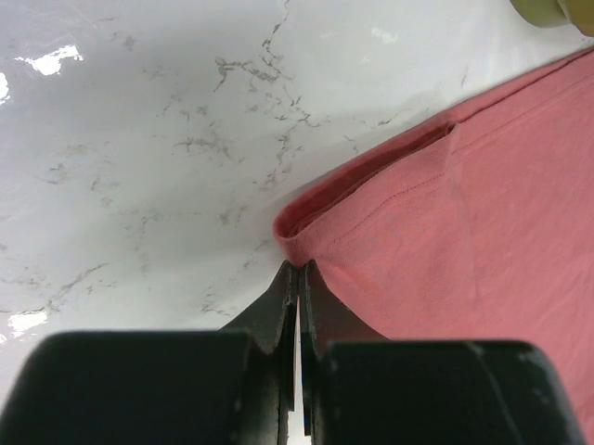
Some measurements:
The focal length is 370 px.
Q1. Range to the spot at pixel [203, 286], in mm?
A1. Around 147 millimetres.

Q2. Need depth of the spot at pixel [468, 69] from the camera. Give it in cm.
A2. 18 centimetres or so.

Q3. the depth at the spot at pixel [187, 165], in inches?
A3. It's 5 inches away.

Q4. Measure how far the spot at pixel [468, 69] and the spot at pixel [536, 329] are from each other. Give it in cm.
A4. My estimate is 23 centimetres.

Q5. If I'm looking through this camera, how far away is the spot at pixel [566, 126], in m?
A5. The camera is 0.23 metres from the spot at pixel [566, 126].

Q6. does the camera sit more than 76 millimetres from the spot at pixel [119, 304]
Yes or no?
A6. yes

